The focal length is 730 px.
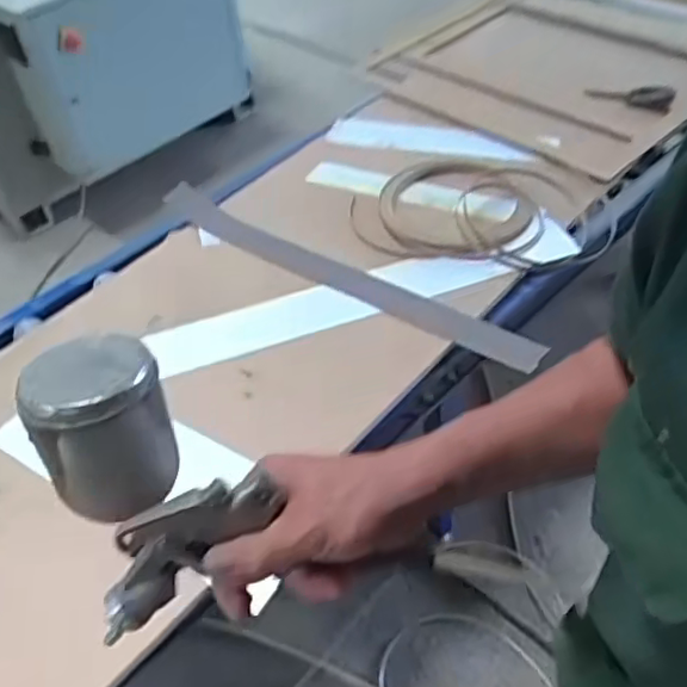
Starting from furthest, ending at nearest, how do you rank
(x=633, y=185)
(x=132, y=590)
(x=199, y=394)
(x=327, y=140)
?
(x=327, y=140)
(x=633, y=185)
(x=199, y=394)
(x=132, y=590)

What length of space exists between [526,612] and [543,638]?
0.056m

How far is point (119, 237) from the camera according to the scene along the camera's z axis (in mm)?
2761

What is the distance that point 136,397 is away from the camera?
40.2 cm

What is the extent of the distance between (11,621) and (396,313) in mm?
722

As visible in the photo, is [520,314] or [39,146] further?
[39,146]

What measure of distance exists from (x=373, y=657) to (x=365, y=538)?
1.087 metres

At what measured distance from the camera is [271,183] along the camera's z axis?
4.848ft

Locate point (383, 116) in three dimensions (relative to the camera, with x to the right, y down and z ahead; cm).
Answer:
(9.2, -52.3, 167.8)

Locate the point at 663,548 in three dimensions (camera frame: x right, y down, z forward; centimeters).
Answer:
(13.8, 8.8, 31.4)

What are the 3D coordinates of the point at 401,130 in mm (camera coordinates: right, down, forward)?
(130, -479, 1639)

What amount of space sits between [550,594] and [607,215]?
746mm

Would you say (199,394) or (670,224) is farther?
(199,394)

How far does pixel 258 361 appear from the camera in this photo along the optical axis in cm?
114.1

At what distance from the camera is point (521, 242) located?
4.289 feet

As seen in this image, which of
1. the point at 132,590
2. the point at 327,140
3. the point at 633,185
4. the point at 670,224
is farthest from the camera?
the point at 327,140

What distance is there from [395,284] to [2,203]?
1.770 m

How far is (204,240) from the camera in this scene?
55.29 inches

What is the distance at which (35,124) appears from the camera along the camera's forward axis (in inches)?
90.73

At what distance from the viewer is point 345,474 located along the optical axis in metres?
0.446

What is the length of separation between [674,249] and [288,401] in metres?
0.881

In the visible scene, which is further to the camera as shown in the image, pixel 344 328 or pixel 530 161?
pixel 530 161

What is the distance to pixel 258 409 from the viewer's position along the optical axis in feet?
3.747
